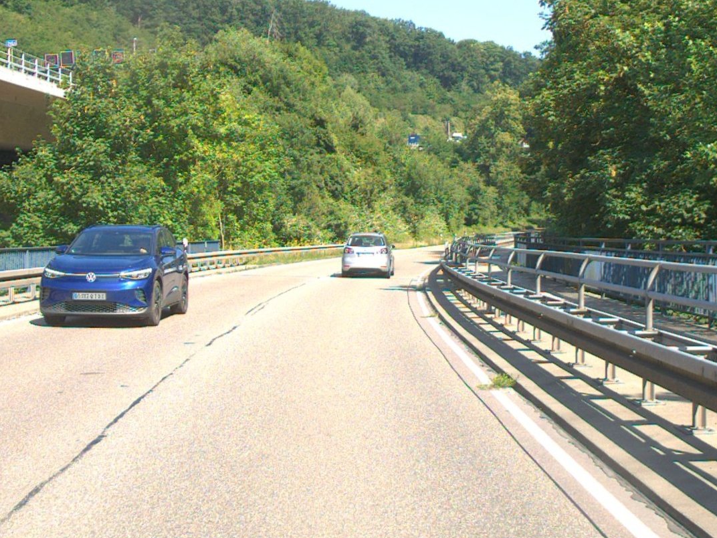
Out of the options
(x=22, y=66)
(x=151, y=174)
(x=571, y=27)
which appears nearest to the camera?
(x=571, y=27)

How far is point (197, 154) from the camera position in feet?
147

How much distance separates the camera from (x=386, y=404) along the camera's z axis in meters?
9.62

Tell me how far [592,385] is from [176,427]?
13.6ft

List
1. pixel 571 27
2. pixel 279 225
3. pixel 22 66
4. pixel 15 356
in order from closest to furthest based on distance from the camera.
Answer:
pixel 15 356 < pixel 571 27 < pixel 22 66 < pixel 279 225

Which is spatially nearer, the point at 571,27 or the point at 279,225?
the point at 571,27

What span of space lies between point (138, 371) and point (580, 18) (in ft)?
53.2

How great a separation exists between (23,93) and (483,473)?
192ft

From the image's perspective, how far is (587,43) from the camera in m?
27.2

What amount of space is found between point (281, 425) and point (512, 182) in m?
20.2

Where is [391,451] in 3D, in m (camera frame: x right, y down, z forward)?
(0.23, 1.22, 7.65)

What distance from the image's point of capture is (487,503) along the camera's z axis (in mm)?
6273

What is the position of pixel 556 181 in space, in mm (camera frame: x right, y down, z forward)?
(4680, -1987, 25610)

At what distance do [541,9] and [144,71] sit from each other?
21388 mm

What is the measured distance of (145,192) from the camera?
39.7 metres

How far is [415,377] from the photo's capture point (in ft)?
37.9

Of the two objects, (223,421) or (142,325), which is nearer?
(223,421)

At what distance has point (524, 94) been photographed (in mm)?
25377

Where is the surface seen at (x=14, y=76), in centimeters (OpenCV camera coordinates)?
(-1731, -919, 5360)

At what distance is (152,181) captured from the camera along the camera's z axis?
4267 centimetres

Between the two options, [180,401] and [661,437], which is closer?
[661,437]

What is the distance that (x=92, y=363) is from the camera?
40.0 ft

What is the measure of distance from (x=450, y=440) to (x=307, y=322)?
10.0 metres
